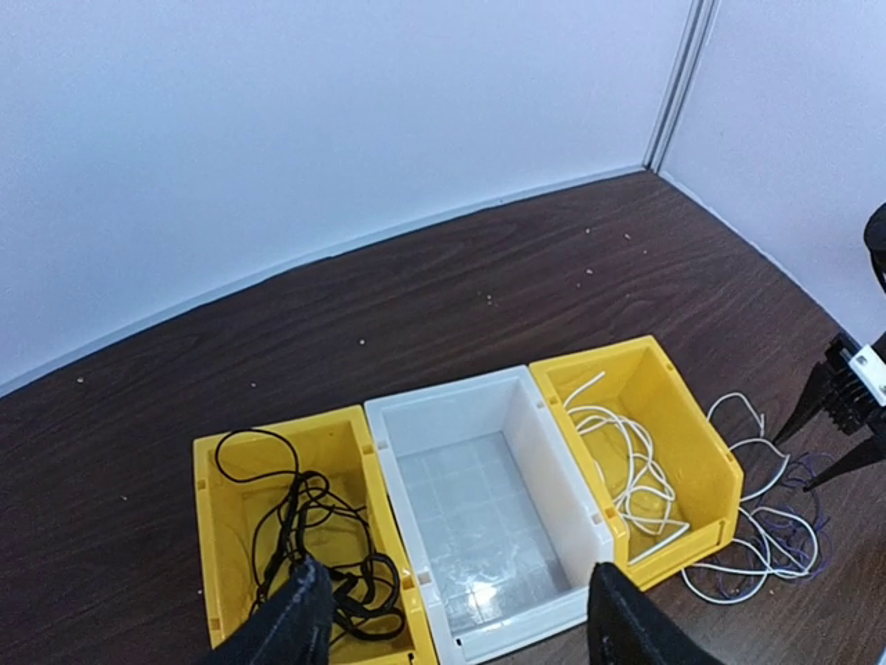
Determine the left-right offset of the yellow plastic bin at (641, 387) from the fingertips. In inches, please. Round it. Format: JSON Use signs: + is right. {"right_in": 6}
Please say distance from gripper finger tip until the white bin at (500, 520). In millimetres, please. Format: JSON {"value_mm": 260}
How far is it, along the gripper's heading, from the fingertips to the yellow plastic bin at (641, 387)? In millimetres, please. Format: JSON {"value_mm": 270}
